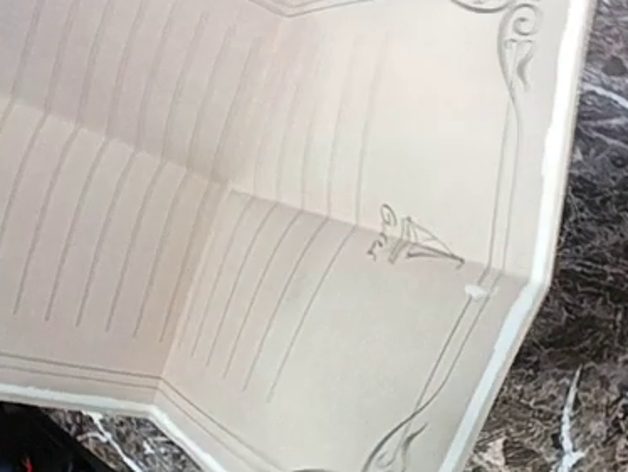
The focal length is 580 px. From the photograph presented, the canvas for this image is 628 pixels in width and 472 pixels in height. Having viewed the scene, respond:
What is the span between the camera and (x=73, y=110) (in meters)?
0.169

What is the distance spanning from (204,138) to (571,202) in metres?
0.216

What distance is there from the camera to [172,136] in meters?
0.188

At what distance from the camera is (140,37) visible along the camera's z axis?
0.581 feet

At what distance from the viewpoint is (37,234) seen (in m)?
0.169

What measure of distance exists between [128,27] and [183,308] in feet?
0.323

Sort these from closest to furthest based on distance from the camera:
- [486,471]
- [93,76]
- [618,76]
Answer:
[93,76] → [486,471] → [618,76]

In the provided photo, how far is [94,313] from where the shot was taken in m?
0.184

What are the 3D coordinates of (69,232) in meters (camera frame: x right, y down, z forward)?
(-0.079, -0.002, 0.175)

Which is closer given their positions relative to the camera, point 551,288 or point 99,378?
point 99,378

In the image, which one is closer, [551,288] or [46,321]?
[46,321]

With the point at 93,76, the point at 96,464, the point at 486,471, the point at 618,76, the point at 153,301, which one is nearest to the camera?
the point at 93,76

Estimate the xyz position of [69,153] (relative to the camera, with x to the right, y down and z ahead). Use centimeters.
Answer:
(-7.7, -2.7, 17.1)

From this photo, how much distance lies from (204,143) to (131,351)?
0.077 m

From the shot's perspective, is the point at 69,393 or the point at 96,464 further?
the point at 96,464

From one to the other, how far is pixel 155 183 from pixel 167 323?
49 millimetres

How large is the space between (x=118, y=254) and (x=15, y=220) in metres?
0.037

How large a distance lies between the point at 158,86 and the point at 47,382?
0.107m

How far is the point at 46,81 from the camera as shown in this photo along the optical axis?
6.42 inches

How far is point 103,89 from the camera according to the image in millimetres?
174

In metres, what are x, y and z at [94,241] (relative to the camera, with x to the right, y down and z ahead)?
(-0.072, 0.001, 0.180)

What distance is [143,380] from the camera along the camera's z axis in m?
0.197

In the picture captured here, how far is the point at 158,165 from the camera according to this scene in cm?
18.7
